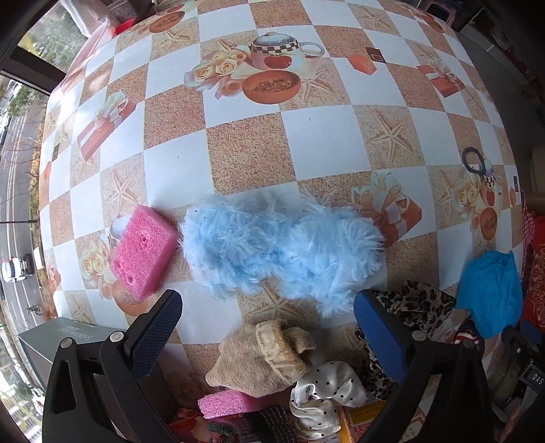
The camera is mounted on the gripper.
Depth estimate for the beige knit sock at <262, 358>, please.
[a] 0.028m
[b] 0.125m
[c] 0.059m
[b] 0.125m
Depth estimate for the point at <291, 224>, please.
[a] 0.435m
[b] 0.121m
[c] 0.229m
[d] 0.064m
[b] 0.121m
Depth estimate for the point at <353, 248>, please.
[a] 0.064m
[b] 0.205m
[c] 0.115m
[c] 0.115m
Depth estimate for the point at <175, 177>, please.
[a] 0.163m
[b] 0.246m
[a] 0.163m
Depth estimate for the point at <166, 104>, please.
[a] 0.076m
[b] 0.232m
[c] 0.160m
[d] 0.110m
[c] 0.160m
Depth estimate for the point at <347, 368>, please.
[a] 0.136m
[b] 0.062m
[a] 0.136m
